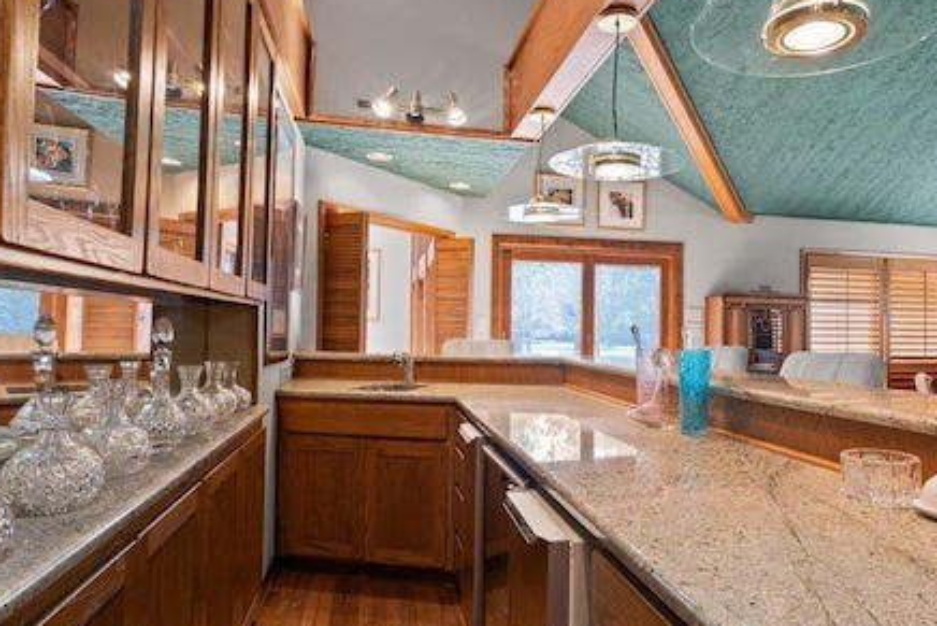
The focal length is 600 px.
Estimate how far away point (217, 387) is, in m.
2.017
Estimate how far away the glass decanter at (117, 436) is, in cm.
130.5
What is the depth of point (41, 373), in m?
1.146
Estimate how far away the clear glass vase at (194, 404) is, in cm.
183.4
